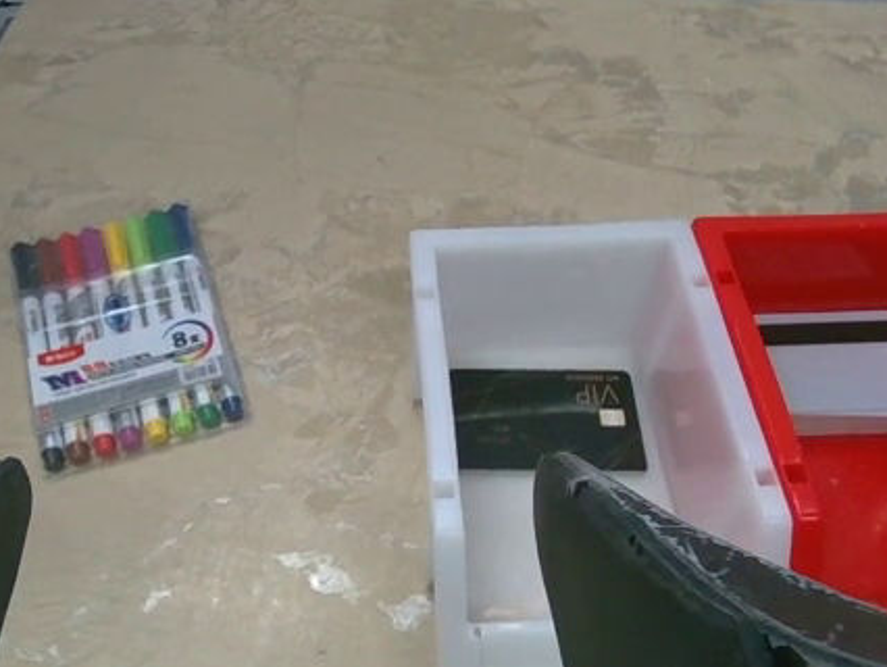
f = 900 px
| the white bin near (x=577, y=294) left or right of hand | Right. |
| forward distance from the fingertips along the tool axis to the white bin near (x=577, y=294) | 19.7 centimeters. |
